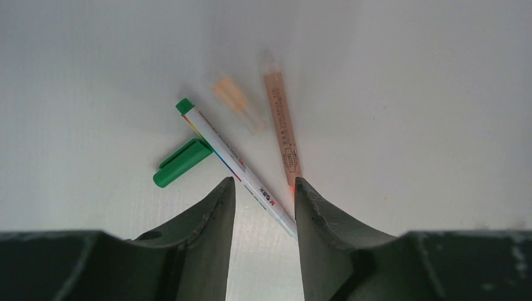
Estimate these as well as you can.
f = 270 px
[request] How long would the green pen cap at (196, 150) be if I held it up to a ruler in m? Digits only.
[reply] 0.042
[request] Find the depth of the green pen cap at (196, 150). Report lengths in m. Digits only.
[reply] 0.173
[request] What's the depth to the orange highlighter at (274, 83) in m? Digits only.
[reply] 0.169
